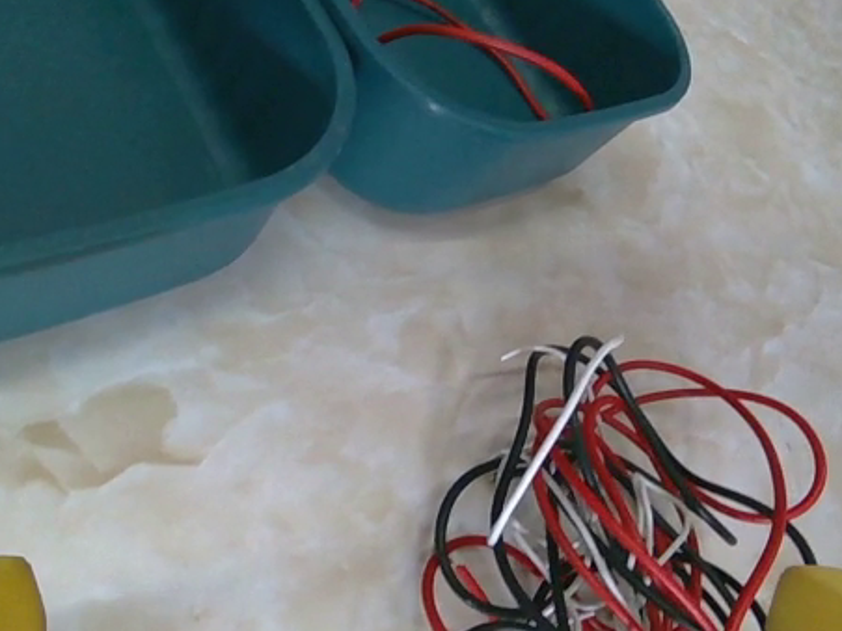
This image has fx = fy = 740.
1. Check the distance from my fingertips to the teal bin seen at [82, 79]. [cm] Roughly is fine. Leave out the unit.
22
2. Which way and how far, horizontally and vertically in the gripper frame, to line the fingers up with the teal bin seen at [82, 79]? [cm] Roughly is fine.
left 11, up 4
